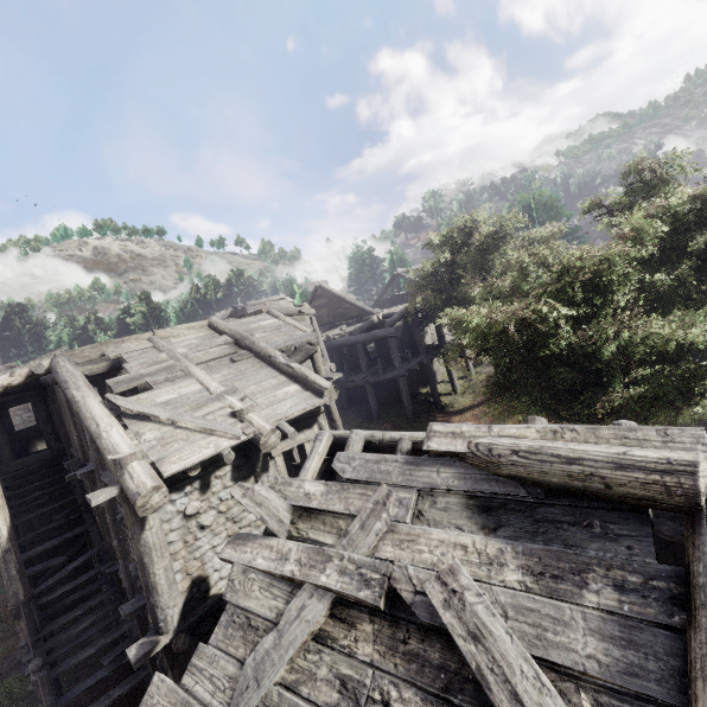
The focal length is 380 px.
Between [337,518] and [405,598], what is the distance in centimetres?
129

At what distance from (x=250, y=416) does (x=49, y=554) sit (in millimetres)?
16216

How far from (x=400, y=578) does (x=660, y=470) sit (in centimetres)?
225

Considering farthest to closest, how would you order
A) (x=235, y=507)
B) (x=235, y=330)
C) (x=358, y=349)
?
1. (x=358, y=349)
2. (x=235, y=330)
3. (x=235, y=507)

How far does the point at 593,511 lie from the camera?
127 inches

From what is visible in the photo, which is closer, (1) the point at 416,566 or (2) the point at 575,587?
(2) the point at 575,587

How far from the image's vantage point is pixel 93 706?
8880 millimetres

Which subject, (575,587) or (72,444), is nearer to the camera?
(575,587)

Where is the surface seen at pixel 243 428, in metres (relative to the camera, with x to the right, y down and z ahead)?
(-2.46, 1.68, 8.45)

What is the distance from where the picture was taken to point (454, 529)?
3.70 meters

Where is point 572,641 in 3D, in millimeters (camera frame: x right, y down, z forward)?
(1499, 1977, 2704)

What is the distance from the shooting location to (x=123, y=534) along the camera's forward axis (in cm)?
870

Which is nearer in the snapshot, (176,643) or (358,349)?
(176,643)

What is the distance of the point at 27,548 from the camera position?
510 inches

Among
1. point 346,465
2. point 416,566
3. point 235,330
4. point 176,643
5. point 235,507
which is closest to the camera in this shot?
point 416,566

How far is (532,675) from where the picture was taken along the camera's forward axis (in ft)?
8.57

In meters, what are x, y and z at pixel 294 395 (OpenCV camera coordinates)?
(-1.56, 1.10, 9.97)

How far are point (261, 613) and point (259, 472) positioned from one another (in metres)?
4.96

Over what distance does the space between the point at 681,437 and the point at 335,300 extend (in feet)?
76.2

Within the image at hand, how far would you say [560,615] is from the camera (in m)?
2.83

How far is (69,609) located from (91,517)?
29.4 feet

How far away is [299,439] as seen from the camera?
9.91m

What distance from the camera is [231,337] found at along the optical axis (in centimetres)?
1242
